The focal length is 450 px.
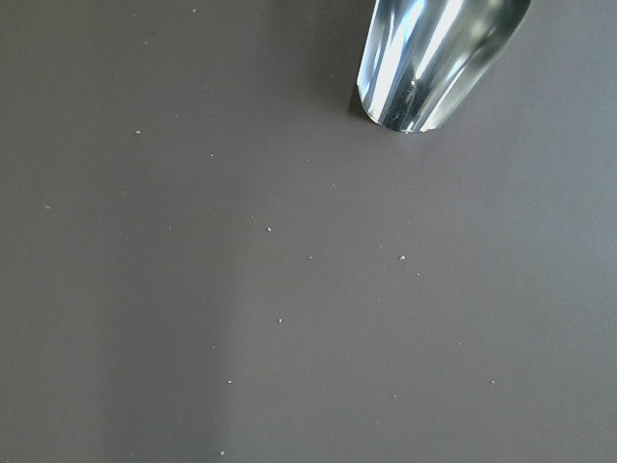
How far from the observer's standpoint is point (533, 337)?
346 millimetres

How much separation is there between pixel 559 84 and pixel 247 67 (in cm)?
23.4

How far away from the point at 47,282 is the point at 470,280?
316 millimetres

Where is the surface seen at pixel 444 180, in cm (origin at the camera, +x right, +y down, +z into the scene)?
(10.2, -3.7, 33.5)

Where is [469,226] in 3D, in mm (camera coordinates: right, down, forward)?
(121, -3, 338)

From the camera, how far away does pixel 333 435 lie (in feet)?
1.13

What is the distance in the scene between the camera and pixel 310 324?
1.106ft

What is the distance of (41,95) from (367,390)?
324 mm

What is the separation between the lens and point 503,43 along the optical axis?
0.30 meters

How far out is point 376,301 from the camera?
0.34 metres

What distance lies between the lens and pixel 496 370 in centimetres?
34.6

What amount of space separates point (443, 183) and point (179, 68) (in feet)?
0.69

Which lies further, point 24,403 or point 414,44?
point 24,403

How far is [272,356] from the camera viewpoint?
1.107ft

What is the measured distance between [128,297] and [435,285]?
230mm

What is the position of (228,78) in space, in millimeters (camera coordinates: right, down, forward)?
(-59, -110, 324)

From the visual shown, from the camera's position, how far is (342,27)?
0.33m

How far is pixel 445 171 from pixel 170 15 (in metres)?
0.23

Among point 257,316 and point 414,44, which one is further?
point 257,316

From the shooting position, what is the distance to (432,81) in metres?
0.31

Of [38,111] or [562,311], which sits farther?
[562,311]
